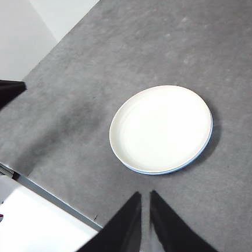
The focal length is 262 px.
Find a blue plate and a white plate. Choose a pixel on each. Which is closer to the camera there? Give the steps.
Blue plate: at (201, 150), depth ≈ 44.9 cm
White plate: at (160, 127), depth ≈ 53.0 cm
Comparison: 44.9 < 53.0
Closer: blue plate
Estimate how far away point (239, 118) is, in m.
0.492
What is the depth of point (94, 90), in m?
0.692
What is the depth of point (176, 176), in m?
0.469
